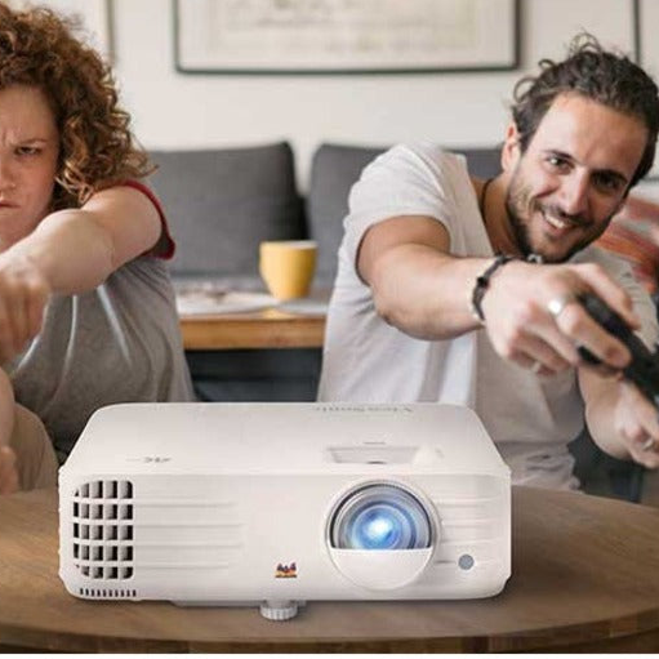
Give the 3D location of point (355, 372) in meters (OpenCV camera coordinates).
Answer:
(0.02, 0.03, 1.10)

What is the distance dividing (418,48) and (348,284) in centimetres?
34

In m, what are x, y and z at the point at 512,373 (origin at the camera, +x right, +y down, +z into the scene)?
(0.14, 0.03, 1.03)

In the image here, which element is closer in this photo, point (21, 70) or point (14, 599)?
point (14, 599)

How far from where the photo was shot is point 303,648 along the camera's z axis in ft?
2.42

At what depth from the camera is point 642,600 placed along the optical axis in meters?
0.78

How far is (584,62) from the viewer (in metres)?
1.07

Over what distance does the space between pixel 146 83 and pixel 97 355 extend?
0.32m

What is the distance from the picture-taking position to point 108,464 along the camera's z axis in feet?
2.42

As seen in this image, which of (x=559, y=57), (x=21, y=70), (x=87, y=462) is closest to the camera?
(x=87, y=462)

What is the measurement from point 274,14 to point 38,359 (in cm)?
53

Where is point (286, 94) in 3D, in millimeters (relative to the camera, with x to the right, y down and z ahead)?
(-44, -240, 1385)

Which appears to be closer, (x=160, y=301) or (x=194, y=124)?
(x=160, y=301)

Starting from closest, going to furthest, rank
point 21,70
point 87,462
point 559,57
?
point 87,462 < point 21,70 < point 559,57

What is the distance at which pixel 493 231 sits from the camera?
41.3 inches

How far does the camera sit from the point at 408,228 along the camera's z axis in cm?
103

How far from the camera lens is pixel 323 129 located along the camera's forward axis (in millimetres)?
1332

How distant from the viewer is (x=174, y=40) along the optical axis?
47.9 inches

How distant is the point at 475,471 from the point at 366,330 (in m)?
0.37

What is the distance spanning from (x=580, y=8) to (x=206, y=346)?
43cm

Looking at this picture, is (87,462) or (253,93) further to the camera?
(253,93)

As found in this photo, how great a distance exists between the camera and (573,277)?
0.75m

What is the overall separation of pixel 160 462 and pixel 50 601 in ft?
0.35
